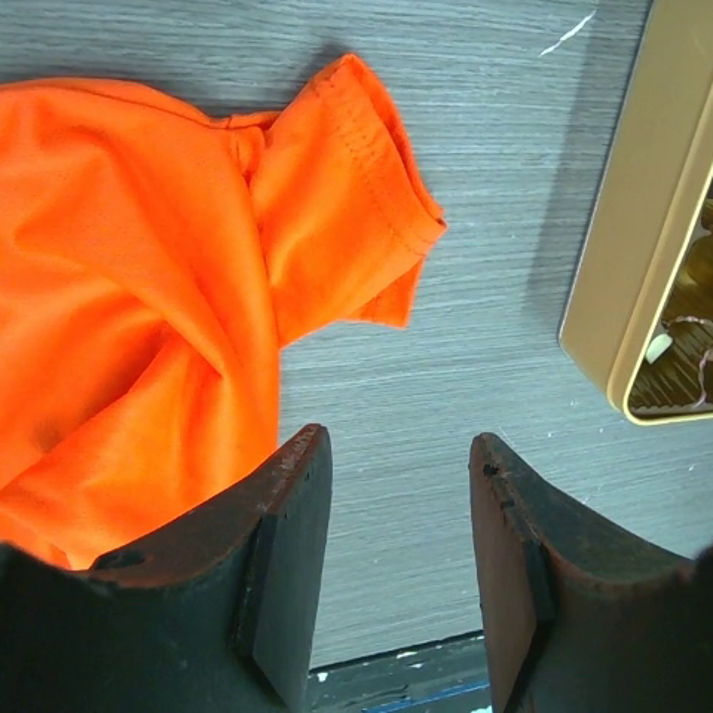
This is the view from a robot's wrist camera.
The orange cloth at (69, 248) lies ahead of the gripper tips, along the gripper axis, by 75 mm.
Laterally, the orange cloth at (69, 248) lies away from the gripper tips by 105 mm to the left.
